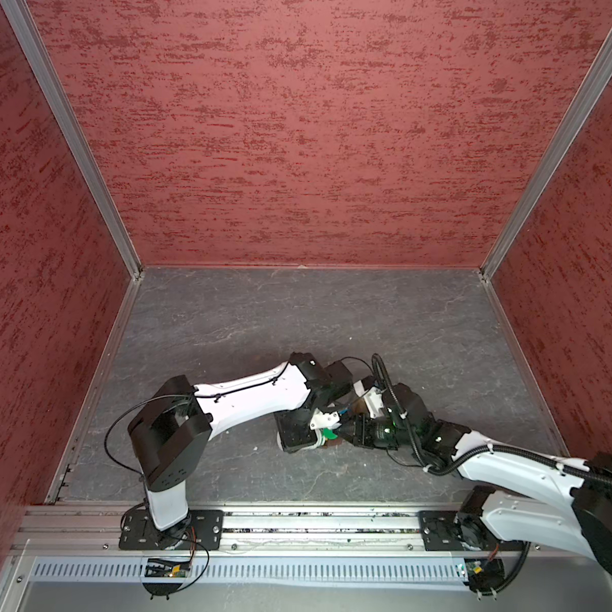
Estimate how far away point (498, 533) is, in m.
0.63
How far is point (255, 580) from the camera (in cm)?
71.3
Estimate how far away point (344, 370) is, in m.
0.70
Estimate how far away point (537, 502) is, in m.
0.57
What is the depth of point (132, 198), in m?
1.07
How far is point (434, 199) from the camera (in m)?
1.06
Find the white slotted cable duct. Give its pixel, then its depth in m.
(120, 572), 0.721 m
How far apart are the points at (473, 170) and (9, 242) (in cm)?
109.7
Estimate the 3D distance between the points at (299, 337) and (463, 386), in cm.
46.0
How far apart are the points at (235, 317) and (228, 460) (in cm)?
41.3
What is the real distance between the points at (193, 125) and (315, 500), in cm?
91.5
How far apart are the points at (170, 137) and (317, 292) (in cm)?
59.6
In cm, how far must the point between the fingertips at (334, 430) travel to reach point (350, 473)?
11.0
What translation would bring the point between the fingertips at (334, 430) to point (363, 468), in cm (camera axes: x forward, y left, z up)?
2.1, -6.7, -9.5
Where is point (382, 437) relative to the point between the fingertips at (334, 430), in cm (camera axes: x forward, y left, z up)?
-9.9, -8.3, 2.0
